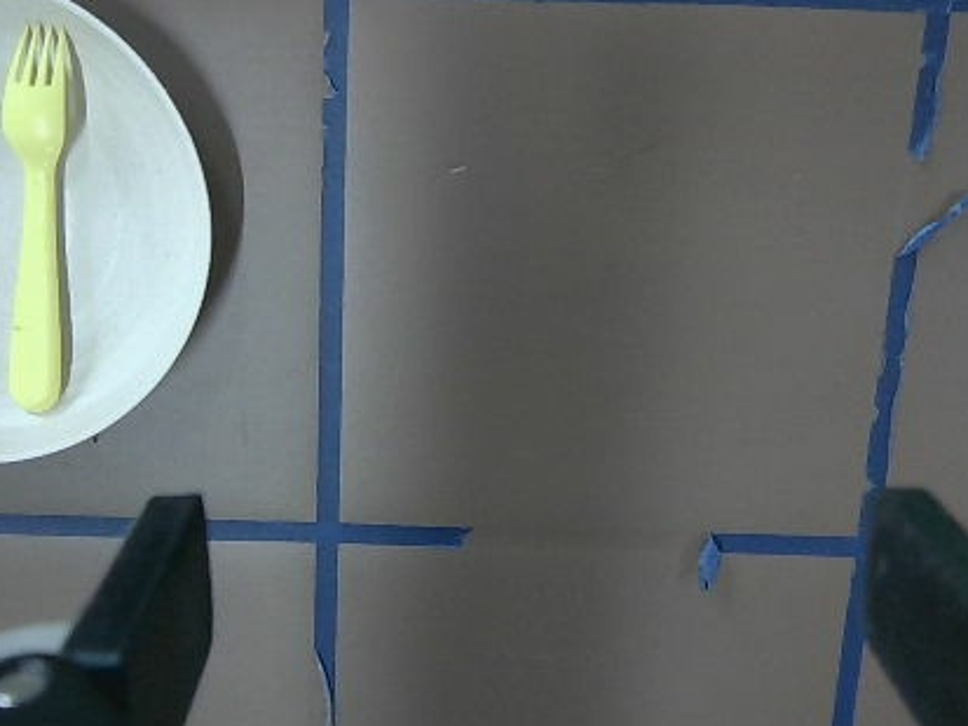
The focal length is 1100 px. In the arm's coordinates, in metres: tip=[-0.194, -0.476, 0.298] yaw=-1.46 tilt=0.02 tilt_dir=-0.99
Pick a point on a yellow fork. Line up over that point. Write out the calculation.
Yellow fork: pixel (41, 249)
Going straight down, the gripper lands at: (485, 209)
Error right in the image ~ -0.178 m
Error up in the image ~ -0.011 m
Image right, in the arm's axes = (cos(yaw), sin(yaw)) = (cos(-1.46), sin(-1.46)) = (0.111, -0.994)
Image up, in the arm's axes = (-sin(yaw), cos(yaw)) = (0.994, 0.111)
Move = error right * image right + error up * image up = -0.178 * (0.111, -0.994) + (-0.011) * (0.994, 0.111) = (-0.031, 0.176) m
New position = tip + move = (-0.194, -0.476) + (-0.031, 0.176) = (-0.225, -0.300) m
Length of the move = sqrt((-0.031)**2 + 0.176**2) = 0.179 m
Already lined up (within 0.02 m)? 0.179 >= 0.02, so no
